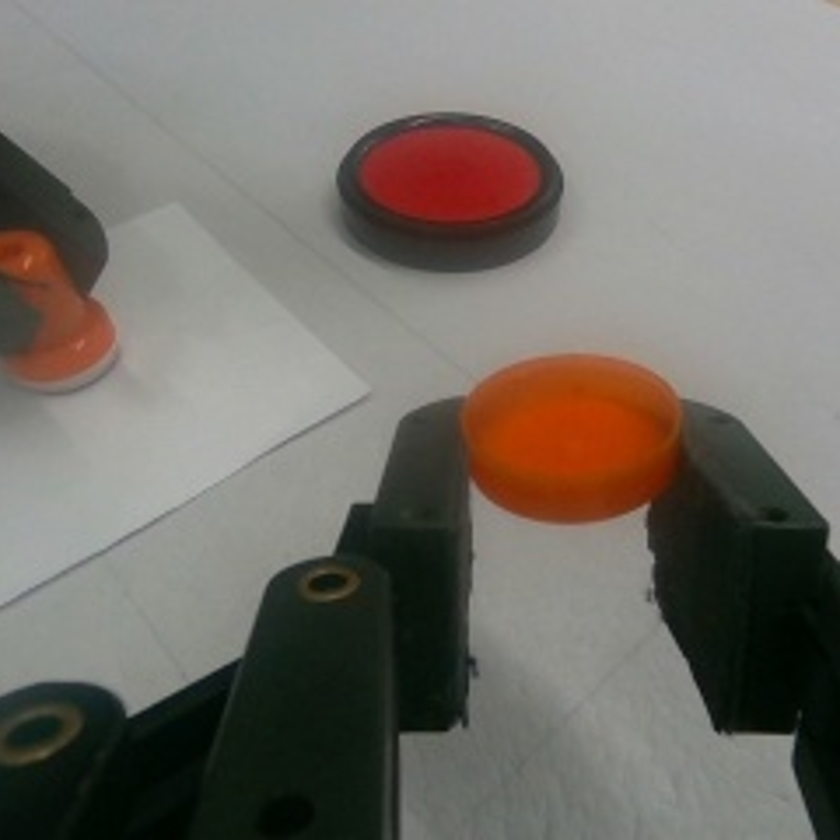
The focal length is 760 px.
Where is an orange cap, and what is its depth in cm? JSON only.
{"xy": [71, 355], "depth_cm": 17.8}
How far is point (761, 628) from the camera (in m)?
0.073
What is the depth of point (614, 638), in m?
0.149
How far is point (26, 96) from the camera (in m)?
0.276
